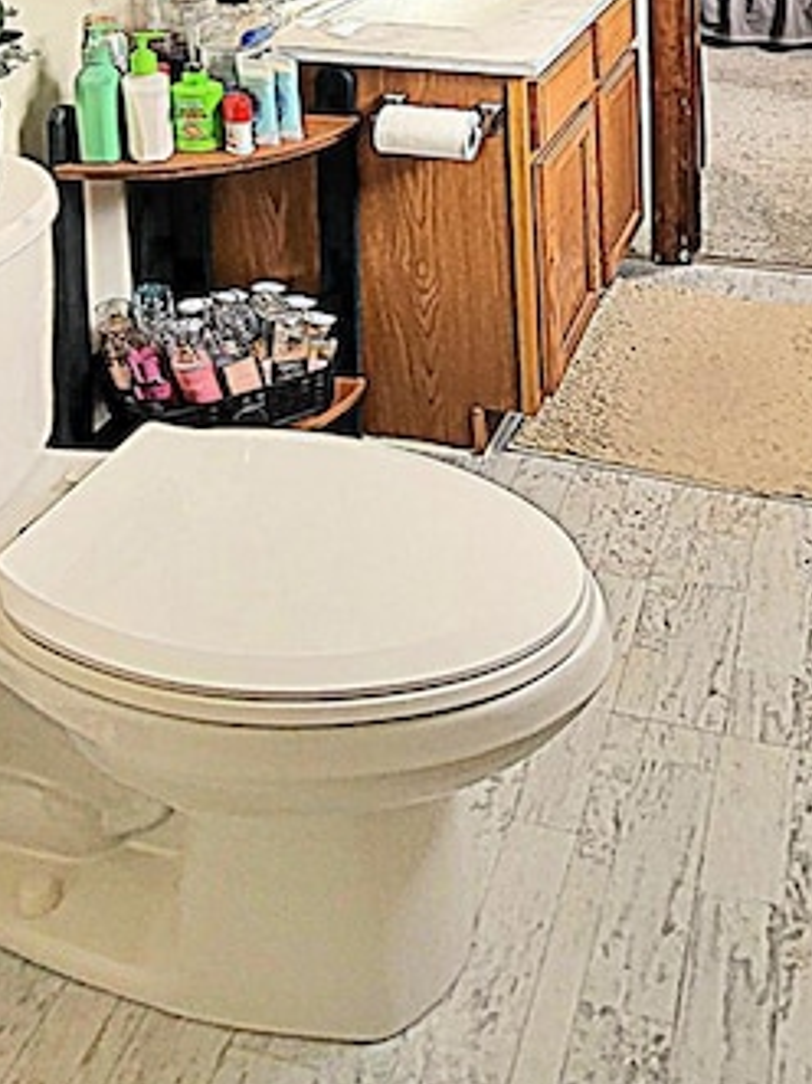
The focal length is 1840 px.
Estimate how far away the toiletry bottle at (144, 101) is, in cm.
288.9
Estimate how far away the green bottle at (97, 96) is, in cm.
286.9
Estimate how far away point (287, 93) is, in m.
3.064
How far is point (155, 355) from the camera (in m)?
2.920
